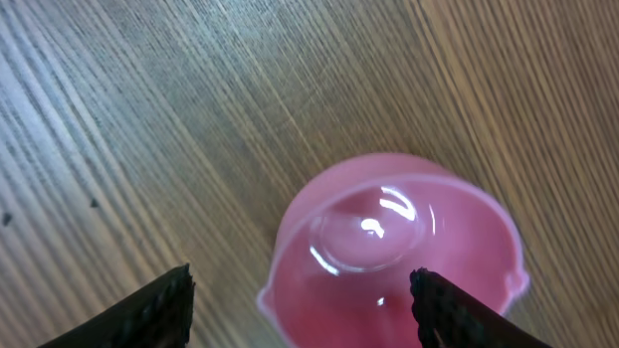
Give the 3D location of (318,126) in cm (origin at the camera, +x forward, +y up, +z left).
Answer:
(12.4, 1.8, -0.4)

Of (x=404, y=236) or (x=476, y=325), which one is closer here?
(x=476, y=325)

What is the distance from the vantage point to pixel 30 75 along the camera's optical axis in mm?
117

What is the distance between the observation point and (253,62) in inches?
4.72

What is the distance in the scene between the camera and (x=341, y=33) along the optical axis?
120 mm

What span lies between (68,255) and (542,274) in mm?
197

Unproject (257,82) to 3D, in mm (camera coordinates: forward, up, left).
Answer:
(121, 35, 20)

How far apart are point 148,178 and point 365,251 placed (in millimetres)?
89

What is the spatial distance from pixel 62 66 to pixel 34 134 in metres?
0.028

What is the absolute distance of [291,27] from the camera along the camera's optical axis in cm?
11.9

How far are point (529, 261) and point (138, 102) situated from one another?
17.1 centimetres

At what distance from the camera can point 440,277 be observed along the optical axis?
0.090 meters

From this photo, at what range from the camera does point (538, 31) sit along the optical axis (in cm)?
12.3

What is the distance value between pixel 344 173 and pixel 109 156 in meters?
0.090

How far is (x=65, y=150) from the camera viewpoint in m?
0.121

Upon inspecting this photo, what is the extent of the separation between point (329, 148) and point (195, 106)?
0.053m

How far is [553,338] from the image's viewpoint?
0.141 m

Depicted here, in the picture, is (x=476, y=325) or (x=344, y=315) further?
(x=344, y=315)

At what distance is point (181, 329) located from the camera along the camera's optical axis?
9.2 cm

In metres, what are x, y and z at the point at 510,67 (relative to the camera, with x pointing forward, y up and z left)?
(0.124, 0.042, -0.078)
